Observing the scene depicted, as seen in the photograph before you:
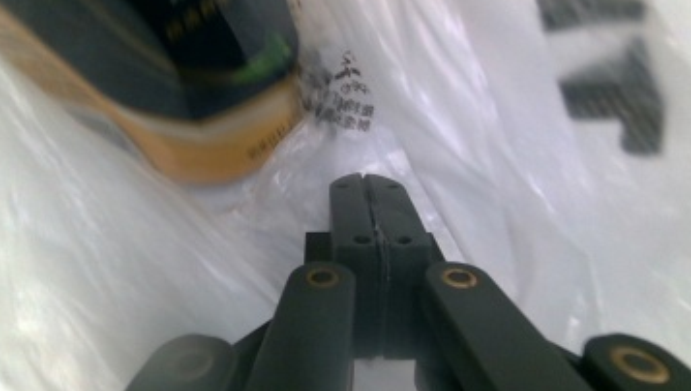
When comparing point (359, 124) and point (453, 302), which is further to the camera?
point (359, 124)

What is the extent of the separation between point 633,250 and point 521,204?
46 mm

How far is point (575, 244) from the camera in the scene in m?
0.13

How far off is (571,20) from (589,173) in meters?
0.05

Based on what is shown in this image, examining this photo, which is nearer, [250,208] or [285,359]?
[285,359]

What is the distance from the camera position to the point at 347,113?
5.04 inches

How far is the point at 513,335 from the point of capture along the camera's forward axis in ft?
0.19

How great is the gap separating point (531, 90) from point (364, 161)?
0.06m

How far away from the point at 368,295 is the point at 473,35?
0.09m

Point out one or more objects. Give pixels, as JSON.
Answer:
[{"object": "bottle", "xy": [179, 76]}]

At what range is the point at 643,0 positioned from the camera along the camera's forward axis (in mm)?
137

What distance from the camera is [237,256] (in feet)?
0.41

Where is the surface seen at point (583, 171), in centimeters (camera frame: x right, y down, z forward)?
(7.8, -0.8, 14.2)

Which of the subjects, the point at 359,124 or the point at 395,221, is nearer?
the point at 395,221

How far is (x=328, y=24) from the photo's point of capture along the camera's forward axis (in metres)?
0.13

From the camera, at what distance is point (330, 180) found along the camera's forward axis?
0.13m

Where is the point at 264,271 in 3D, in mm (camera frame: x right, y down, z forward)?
(-24, 23, 125)

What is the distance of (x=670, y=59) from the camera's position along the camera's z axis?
0.14 metres
